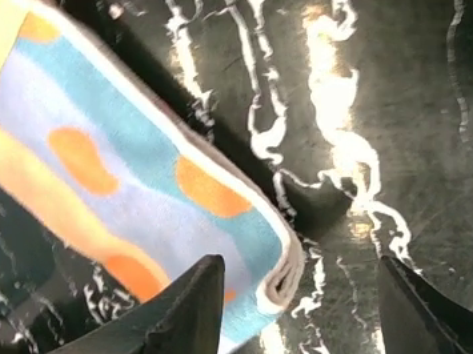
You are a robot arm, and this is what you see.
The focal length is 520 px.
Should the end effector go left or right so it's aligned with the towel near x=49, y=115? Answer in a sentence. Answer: I'm going with left.
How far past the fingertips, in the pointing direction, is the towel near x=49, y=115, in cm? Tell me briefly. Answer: 13.9 cm or so.
